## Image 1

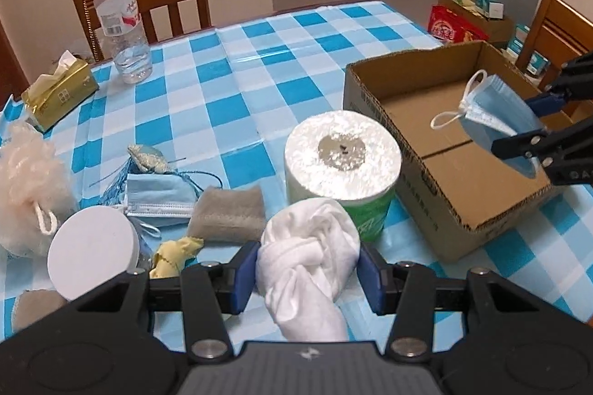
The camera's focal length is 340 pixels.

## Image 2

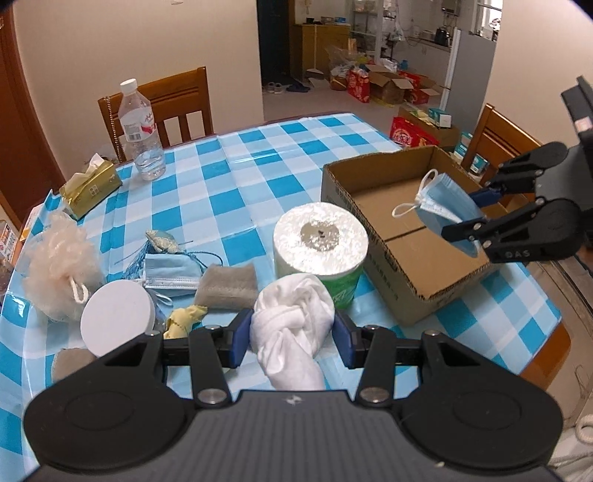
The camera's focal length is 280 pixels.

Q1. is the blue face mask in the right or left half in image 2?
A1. Right.

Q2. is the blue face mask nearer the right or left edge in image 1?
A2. Right.

